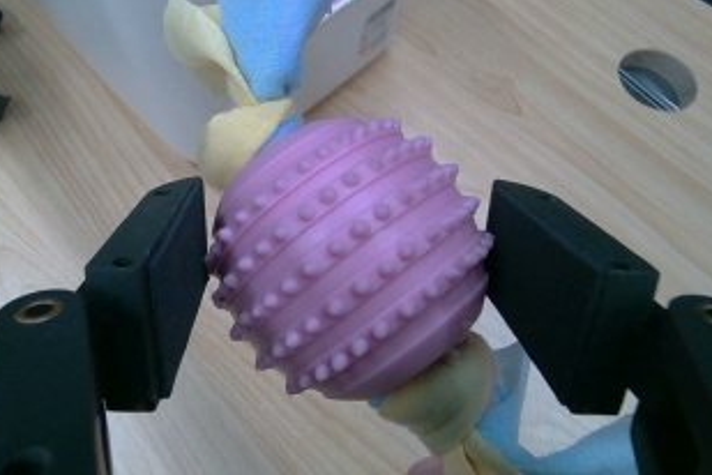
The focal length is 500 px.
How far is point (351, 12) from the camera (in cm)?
24.4
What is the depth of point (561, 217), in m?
0.083
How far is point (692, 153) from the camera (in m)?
0.302
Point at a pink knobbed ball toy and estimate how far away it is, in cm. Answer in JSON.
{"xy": [351, 247], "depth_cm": 8.1}
